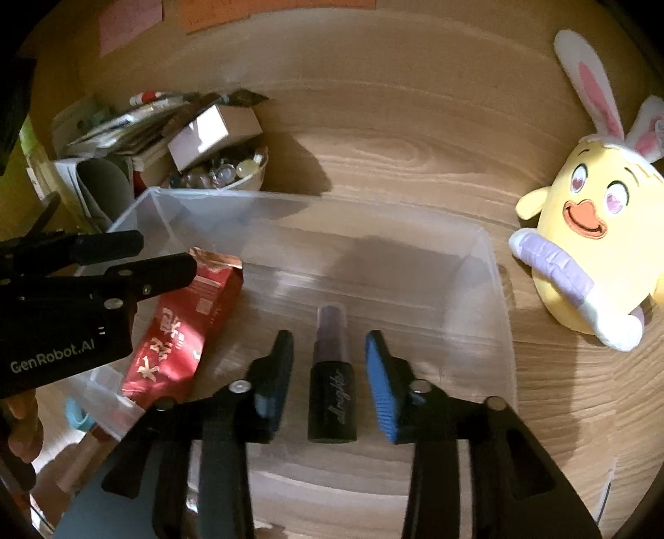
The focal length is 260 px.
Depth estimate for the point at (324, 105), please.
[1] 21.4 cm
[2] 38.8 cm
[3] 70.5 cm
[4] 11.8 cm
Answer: 1
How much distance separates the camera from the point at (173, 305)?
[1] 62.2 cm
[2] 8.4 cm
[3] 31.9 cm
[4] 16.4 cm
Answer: 4
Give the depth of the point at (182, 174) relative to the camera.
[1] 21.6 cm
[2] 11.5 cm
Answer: 1
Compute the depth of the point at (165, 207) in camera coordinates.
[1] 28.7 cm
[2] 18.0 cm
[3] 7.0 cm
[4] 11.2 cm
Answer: 2
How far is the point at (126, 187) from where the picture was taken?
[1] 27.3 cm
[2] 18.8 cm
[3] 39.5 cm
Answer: 2
